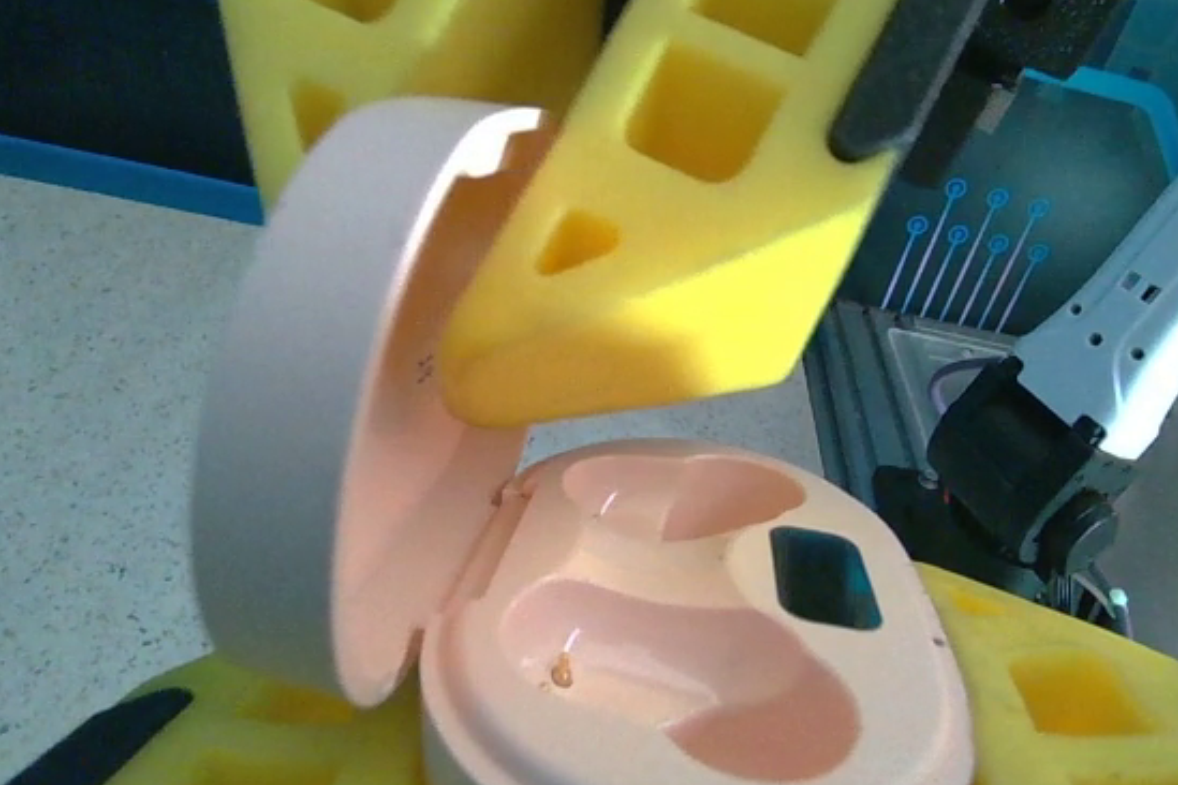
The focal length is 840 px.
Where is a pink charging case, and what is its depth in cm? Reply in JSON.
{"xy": [608, 612], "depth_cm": 6.4}
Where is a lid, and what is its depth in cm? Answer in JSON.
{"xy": [346, 494], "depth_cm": 4.0}
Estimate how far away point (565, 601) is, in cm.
6.4
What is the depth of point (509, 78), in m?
0.080
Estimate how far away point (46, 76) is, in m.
0.643
